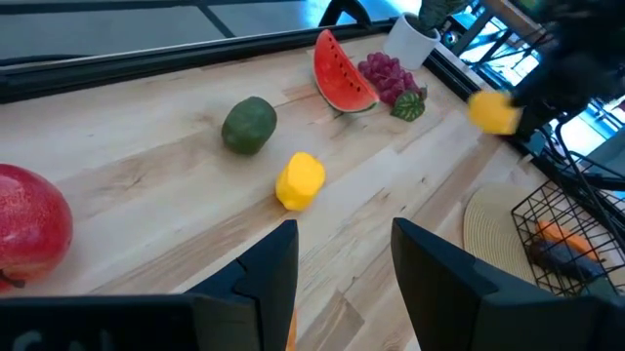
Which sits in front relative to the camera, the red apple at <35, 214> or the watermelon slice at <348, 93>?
red apple
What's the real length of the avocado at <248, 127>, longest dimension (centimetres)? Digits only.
7.0
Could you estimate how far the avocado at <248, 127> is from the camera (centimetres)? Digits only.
33.0
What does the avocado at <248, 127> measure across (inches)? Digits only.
1.8
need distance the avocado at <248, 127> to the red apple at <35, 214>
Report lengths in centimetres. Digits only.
18.8
